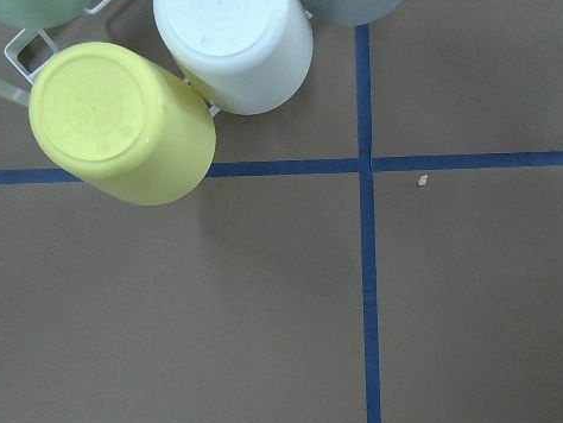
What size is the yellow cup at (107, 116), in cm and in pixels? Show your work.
Physical span ≈ 9.6 cm
Edge pixels: (38, 76), (206, 173)
Apparent span = √((206 - 38)² + (173 - 76)²) = 194 px
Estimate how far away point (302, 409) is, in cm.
38.7
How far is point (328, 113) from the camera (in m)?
0.384
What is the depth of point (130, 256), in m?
0.388
